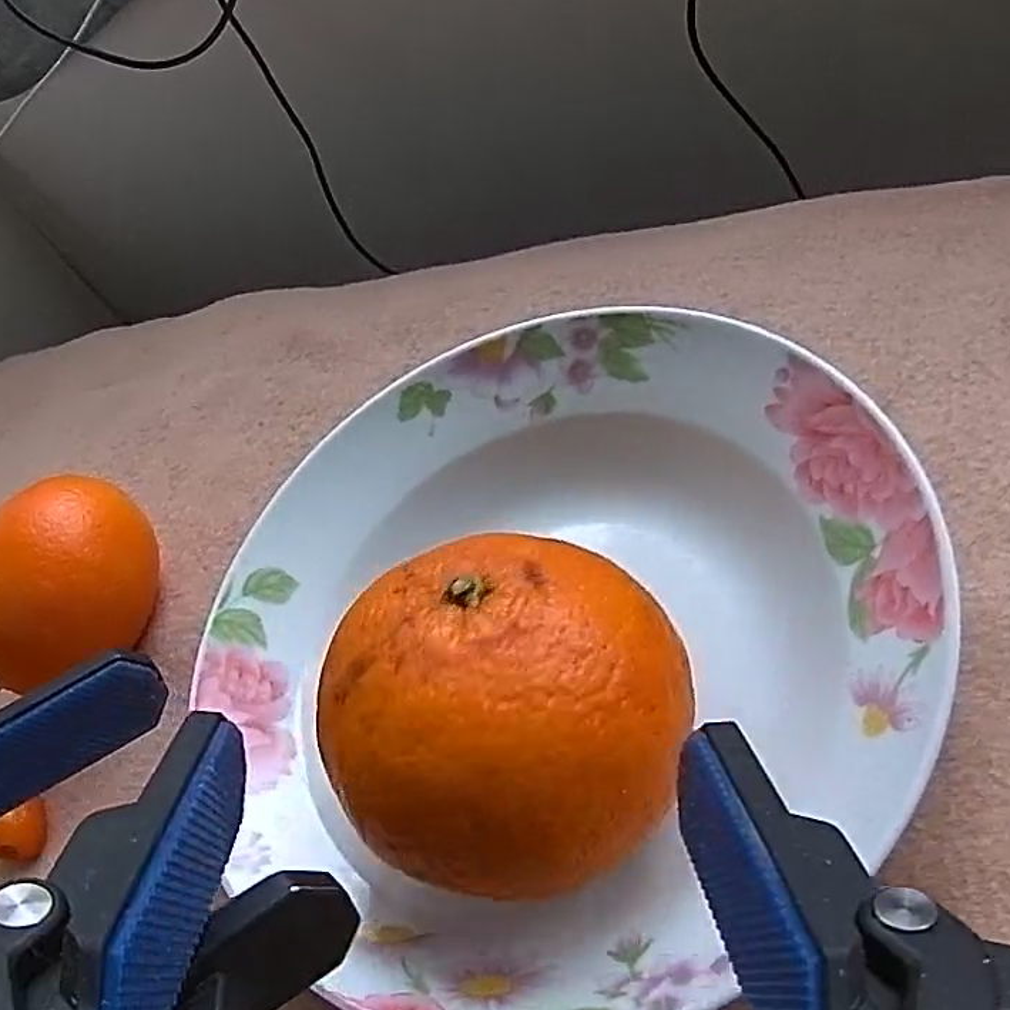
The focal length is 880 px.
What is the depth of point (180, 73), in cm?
42.6
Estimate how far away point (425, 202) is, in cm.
46.4
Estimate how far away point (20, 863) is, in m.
0.25
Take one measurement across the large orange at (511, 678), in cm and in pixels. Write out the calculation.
Real span: about 6.2 cm
Opposite edges: (457, 890), (547, 538)
Span in pixels = sqrt((547 - 457)^2 + (890 - 538)^2) = 363 px
